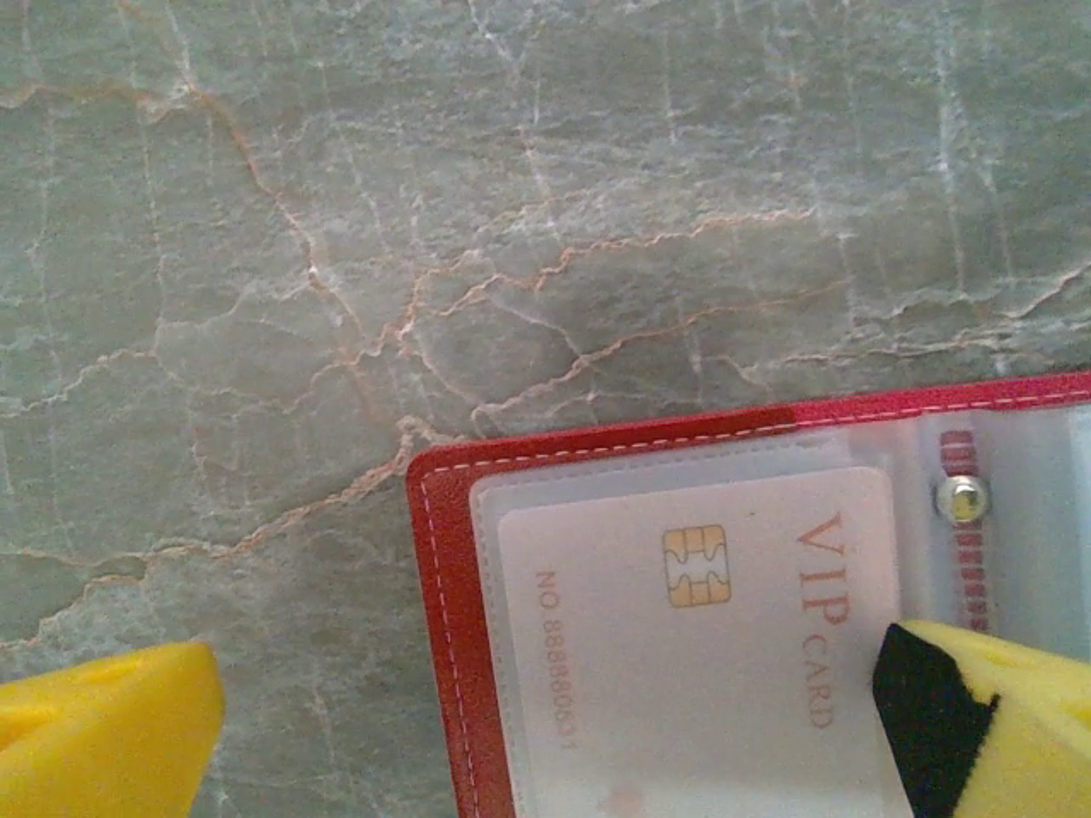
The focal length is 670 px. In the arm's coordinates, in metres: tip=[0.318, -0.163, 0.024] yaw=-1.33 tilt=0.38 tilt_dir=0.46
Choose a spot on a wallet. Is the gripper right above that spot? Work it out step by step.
Wallet: at (665, 597)
Going straight down, the gripper lands at: (554, 620)
Offset right in the image ~ 0.017 m
Offset up in the image ~ 0.004 m
Image right, in the arm's axes = (cos(yaw), sin(yaw)) = (cos(-1.33), sin(-1.33)) = (0.238, -0.971)
Image up, in the arm's axes = (-sin(yaw), cos(yaw)) = (0.971, 0.238)
Move = offset right * image right + offset up * image up = 0.017 * (0.238, -0.971) + 0.004 * (0.971, 0.238) = (0.008, -0.016) m
Target = tip + move = (0.318, -0.163) + (0.008, -0.016) = (0.326, -0.179) m
Length of the move = sqrt(0.008**2 + (-0.016)**2) = 0.018 m
Lined up (within 0.02 m)? 0.018 < 0.02, so yes
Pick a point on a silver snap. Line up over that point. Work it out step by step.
Silver snap: at (964, 493)
Going straight down, the gripper lands at: (554, 620)
Offset right in the image ~ 0.060 m
Offset up in the image ~ 0.021 m
Image right, in the arm's axes = (cos(yaw), sin(yaw)) = (cos(-1.33), sin(-1.33)) = (0.238, -0.971)
Image up, in the arm's axes = (-sin(yaw), cos(yaw)) = (0.971, 0.238)
Move = offset right * image right + offset up * image up = 0.060 * (0.238, -0.971) + 0.021 * (0.971, 0.238) = (0.035, -0.053) m
Target = tip + move = (0.318, -0.163) + (0.035, -0.053) = (0.353, -0.216) m
Length of the move = sqrt(0.035**2 + (-0.053)**2) = 0.064 m
Lined up before moving (within 0.02 m)? 0.064 >= 0.02, so no
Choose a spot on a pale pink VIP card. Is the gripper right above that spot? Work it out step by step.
Pale pink VIP card: at (687, 634)
Going straight down, the gripper lands at: (554, 620)
Offset right in the image ~ 0.020 m
Offset up in the image ~ -0.002 m
Image right, in the arm's axes = (cos(yaw), sin(yaw)) = (cos(-1.33), sin(-1.33)) = (0.238, -0.971)
Image up, in the arm's axes = (-sin(yaw), cos(yaw)) = (0.971, 0.238)
Move = offset right * image right + offset up * image up = 0.020 * (0.238, -0.971) + (-0.002) * (0.971, 0.238) = (0.003, -0.020) m
Target = tip + move = (0.318, -0.163) + (0.003, -0.020) = (0.321, -0.183) m
Length of the move = sqrt(0.003**2 + (-0.020)**2) = 0.02022 m
Lined up (within 0.02 m)? 0.02022 >= 0.02, so no
